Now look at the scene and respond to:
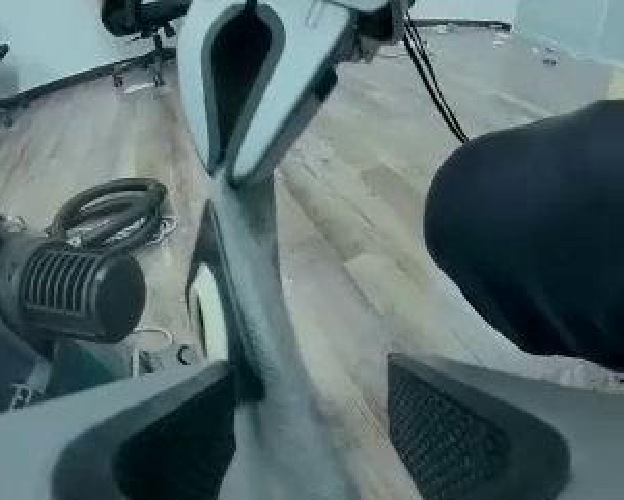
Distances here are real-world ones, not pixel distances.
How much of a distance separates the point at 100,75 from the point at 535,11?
15.241 feet

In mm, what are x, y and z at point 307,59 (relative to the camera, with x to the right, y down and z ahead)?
(-2, -87, 128)

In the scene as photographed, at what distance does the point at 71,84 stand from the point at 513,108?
2934 millimetres

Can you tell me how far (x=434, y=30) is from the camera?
2.598 metres

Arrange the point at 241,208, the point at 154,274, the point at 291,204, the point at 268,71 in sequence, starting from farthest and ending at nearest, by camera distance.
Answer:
the point at 291,204, the point at 154,274, the point at 241,208, the point at 268,71

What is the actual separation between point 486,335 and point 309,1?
599 millimetres

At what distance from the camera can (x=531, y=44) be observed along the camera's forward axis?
7.934 ft

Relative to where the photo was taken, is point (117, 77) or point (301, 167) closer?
point (301, 167)

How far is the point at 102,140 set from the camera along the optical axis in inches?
44.48

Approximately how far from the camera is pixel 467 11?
279.8cm

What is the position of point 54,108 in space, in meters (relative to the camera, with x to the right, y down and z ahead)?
(-1.641, -0.855, 1.519)

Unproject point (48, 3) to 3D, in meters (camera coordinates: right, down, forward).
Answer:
(-1.875, -1.688, 1.390)

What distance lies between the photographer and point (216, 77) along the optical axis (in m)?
0.153

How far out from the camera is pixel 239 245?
15.5 cm

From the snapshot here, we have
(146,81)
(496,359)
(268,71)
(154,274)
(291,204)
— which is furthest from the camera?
(146,81)

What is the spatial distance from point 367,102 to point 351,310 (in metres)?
1.023

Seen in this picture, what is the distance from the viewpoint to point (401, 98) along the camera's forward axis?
1.300 meters

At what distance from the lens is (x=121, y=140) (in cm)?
111.5

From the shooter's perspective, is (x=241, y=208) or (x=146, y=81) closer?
(x=241, y=208)

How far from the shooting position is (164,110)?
4.241 ft

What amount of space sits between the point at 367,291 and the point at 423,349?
0.154 meters

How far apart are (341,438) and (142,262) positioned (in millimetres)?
552
